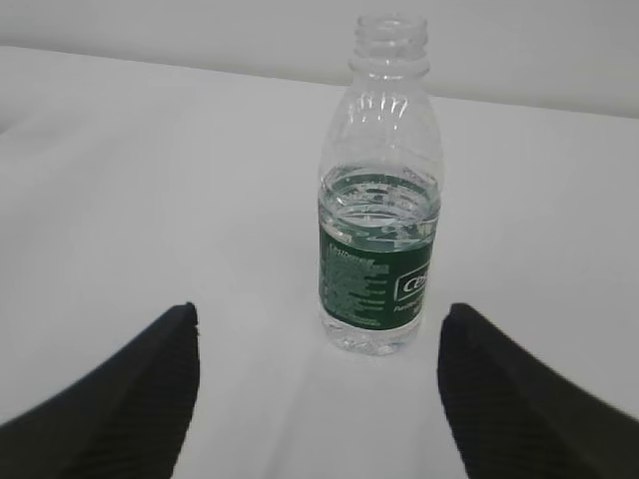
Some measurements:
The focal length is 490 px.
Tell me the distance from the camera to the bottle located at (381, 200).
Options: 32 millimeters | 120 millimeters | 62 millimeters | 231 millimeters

231 millimeters

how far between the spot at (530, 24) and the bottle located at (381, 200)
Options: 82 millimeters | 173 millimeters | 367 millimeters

367 millimeters

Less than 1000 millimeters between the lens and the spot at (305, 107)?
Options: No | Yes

Yes

